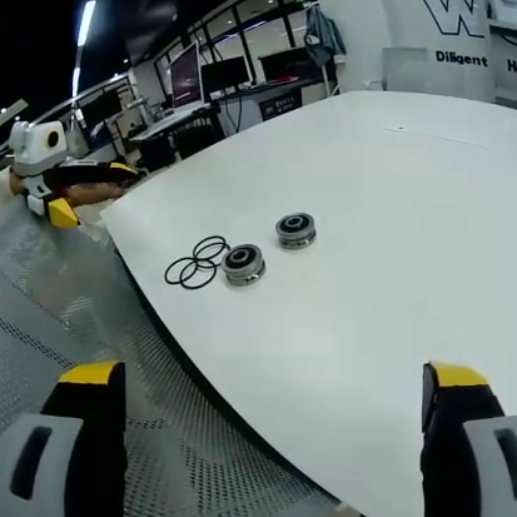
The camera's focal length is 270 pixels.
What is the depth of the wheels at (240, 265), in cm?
25.7
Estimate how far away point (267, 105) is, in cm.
217.2
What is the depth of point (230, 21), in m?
3.39
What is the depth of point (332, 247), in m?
0.26
